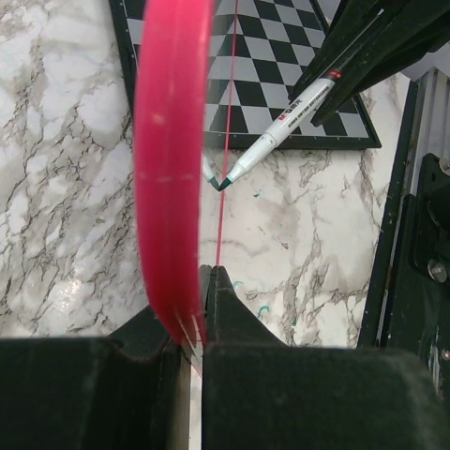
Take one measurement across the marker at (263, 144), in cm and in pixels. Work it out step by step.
Physical size ≈ 8.3 cm
Endpoints: (219, 189), (339, 70)
Apparent size = √((339 − 219)² + (189 − 70)²) = 169 px
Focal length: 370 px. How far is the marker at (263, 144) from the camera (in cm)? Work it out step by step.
Distance from the camera = focal length × physical size / apparent size = 370 × 8.3 / 169 = 18.2 cm
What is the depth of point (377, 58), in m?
0.168
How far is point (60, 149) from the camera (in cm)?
32.4
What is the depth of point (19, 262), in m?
0.278
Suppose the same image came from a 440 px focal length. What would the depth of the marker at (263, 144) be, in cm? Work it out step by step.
Distance from the camera = focal length × physical size / apparent size = 440 × 8.3 / 169 = 21.6 cm
